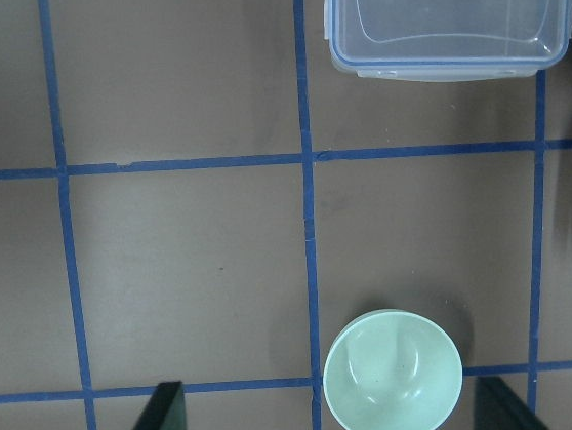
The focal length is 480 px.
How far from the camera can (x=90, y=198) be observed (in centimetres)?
48.5

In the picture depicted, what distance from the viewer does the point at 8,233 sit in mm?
489

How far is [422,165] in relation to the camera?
486 millimetres

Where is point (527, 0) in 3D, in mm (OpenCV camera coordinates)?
(203, -181, 399)

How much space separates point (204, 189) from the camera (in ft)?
1.59

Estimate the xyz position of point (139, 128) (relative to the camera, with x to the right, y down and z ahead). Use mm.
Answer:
(-145, -86, 477)

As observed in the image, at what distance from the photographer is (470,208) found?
492 millimetres

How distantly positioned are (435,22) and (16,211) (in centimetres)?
43.8

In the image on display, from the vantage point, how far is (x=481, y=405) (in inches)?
5.48

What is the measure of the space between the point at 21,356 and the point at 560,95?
0.62 meters

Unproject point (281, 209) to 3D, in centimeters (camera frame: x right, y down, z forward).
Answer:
(-0.5, -0.5, 49.0)

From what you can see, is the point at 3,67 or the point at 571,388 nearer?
the point at 3,67

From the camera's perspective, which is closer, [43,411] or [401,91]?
[401,91]

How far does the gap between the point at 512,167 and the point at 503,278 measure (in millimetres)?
117

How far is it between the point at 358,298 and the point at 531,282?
0.18 meters

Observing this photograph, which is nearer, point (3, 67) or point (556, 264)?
point (3, 67)

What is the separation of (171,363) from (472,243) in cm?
34.3

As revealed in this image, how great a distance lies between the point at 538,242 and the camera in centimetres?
49.8

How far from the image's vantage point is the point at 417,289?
0.50m

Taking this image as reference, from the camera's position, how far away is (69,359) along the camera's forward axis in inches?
20.04

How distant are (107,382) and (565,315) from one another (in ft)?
1.64
